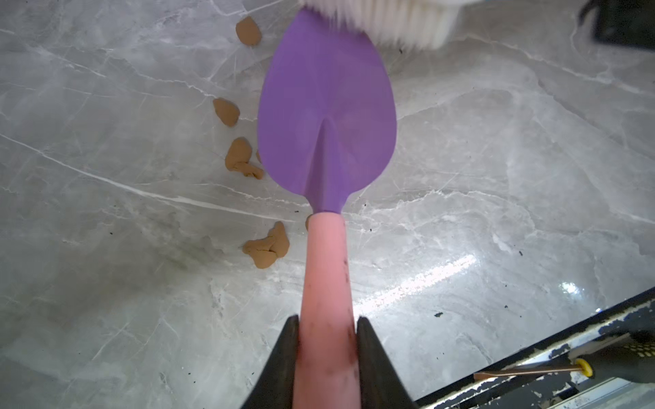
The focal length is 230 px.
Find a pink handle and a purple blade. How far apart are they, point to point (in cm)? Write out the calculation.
Pink handle: at (326, 379), depth ≈ 6.6 cm
Purple blade: at (326, 126), depth ≈ 11.4 cm
Offset across the image ≈ 8.3 cm
Depth offset = 11.4 - 6.6 = 4.8 cm
Total distance = √(offset across the image² + depth offset²) = √(8.3² + 4.8²) = 9.6 cm
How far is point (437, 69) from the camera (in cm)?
23.6
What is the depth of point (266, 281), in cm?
22.9
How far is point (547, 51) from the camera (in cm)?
23.6
